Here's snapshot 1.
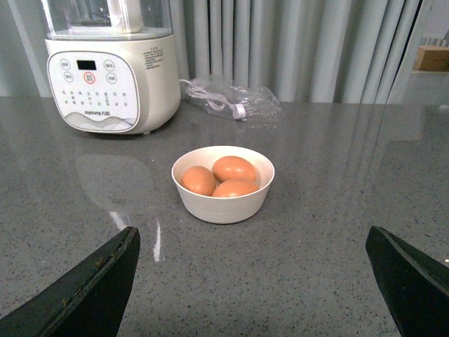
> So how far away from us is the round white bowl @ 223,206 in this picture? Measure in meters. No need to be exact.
0.28 m.
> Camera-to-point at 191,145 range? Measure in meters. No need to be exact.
0.49 m.
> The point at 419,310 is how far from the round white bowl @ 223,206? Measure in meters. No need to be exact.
0.21 m.
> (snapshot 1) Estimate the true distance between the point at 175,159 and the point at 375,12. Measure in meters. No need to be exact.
0.54 m.
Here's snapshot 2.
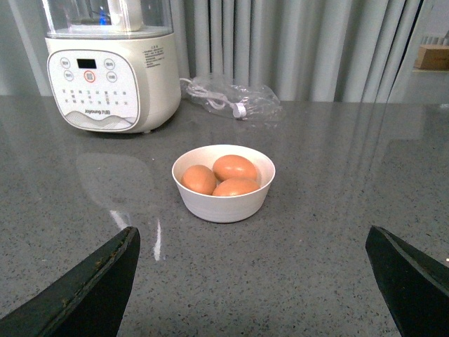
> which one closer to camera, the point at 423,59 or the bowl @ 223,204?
The bowl @ 223,204.
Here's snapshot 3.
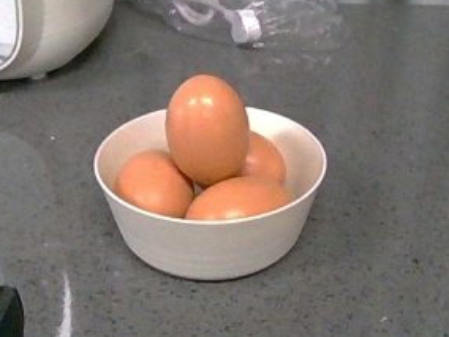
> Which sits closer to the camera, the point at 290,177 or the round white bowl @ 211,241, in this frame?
The round white bowl @ 211,241.
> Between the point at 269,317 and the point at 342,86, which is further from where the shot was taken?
The point at 342,86.
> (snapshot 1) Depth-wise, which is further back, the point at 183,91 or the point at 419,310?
The point at 183,91.
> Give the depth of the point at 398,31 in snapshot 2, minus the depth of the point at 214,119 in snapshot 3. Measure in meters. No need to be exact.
0.32 m.
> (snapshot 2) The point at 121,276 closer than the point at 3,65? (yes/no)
Yes.
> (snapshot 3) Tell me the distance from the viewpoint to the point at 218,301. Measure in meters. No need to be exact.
0.30 m.
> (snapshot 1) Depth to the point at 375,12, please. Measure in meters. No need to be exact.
0.60 m.
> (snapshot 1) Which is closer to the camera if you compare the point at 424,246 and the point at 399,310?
The point at 399,310.
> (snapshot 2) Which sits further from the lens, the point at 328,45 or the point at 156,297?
The point at 328,45.
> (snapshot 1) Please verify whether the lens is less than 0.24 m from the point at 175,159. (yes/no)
No.
